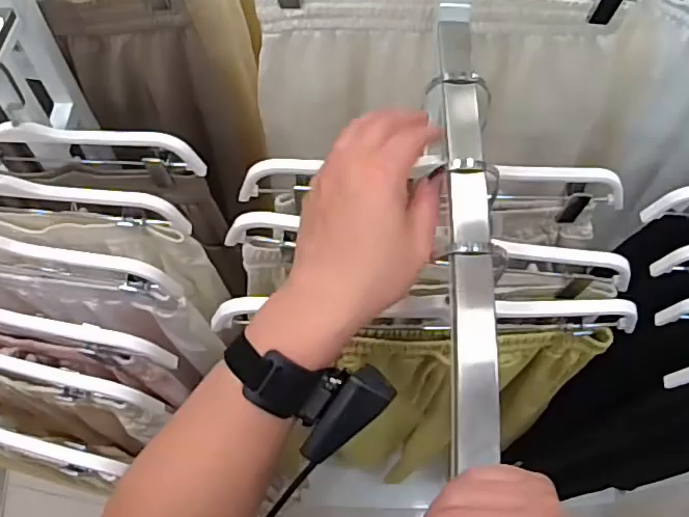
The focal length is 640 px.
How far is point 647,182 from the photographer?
76.6 centimetres

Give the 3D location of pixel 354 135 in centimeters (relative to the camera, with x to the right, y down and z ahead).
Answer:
(0.7, -8.2, 42.4)

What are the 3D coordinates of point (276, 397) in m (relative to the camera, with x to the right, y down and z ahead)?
(-0.041, 0.084, 0.379)

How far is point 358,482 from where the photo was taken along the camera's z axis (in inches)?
58.58

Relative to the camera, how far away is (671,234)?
1.799 feet

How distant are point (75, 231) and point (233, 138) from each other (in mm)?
226

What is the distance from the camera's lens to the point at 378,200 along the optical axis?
0.386 metres

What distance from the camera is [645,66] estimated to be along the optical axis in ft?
2.018

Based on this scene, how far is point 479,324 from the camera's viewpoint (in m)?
0.370

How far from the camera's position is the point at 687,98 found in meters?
0.627

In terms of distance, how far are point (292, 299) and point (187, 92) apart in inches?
13.50

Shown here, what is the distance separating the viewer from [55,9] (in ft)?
1.862

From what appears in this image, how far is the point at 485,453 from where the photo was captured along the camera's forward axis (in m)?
0.339

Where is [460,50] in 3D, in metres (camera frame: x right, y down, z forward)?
(0.090, -0.157, 0.463)
